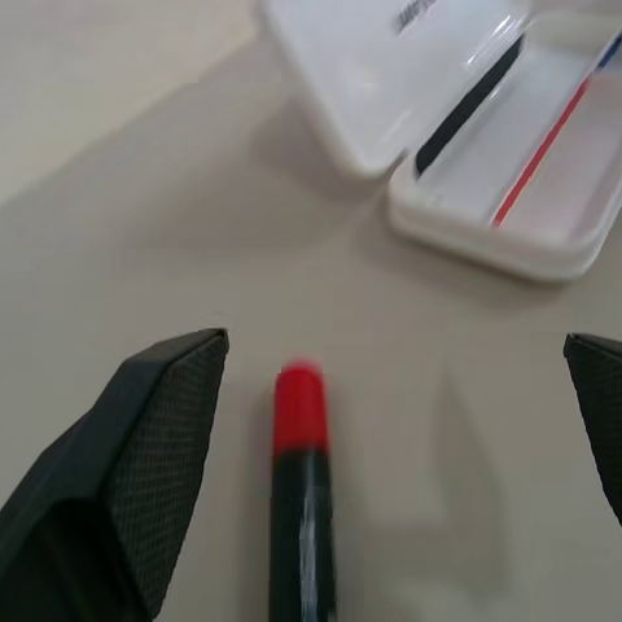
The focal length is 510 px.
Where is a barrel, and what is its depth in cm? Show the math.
Pixel: (299, 507)
Opposite edges: (271, 492), (331, 492)
Apparent size = 331 - 271 = 60 px
Actual size ≈ 1.8 cm
Distance = focal length · actual size / apparent size = 510 · 1.8 / 60 = 15.3 cm
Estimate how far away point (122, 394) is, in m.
0.07
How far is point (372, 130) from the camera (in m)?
0.23
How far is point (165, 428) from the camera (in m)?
0.07
